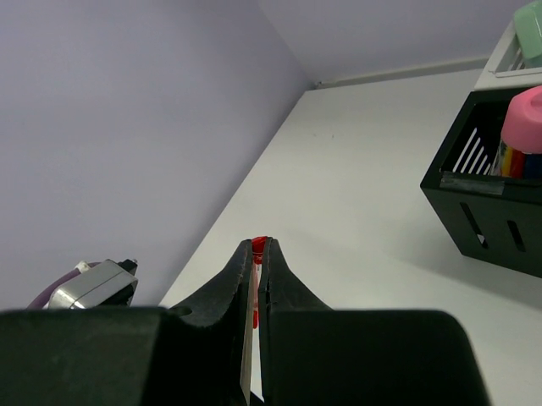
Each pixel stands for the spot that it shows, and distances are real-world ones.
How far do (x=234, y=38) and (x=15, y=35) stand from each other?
0.375 m

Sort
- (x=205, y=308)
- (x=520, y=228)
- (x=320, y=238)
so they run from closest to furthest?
(x=205, y=308), (x=520, y=228), (x=320, y=238)

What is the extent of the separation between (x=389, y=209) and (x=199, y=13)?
520 millimetres

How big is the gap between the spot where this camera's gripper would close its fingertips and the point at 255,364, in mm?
96

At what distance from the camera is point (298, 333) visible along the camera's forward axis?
32 millimetres

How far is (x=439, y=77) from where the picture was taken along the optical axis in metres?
0.533

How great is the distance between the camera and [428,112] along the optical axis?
50.1 cm

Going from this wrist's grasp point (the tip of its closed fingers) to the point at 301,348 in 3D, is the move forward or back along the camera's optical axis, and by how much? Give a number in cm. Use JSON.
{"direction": "back", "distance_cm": 11.8}

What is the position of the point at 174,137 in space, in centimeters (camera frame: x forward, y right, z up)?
(66.1, -19.3, 13.5)

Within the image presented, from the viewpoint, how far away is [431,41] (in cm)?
54.0

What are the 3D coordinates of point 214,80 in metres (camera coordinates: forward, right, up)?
(0.686, -0.119, 0.257)

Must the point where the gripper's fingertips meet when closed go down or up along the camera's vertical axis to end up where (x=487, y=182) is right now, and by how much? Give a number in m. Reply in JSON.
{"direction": "up", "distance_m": 0.036}

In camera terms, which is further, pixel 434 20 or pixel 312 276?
pixel 434 20

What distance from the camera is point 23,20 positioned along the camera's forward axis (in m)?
0.499

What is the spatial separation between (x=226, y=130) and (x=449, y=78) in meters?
0.429

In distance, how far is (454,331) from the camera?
0.107ft

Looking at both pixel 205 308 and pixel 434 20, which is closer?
pixel 205 308

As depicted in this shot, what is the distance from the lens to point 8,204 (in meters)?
0.527

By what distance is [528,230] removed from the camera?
0.242 metres

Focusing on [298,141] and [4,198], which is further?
[298,141]

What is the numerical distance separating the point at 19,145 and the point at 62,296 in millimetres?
479

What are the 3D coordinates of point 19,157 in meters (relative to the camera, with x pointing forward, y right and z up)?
(0.525, -0.401, 0.076)

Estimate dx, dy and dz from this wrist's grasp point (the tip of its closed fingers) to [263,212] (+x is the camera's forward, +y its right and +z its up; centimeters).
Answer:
(47.2, -1.1, 0.6)

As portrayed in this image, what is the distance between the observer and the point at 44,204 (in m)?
0.555

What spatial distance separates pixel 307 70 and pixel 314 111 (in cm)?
14.0

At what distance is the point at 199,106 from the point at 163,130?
90mm

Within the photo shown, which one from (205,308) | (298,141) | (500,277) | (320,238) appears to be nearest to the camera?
(205,308)
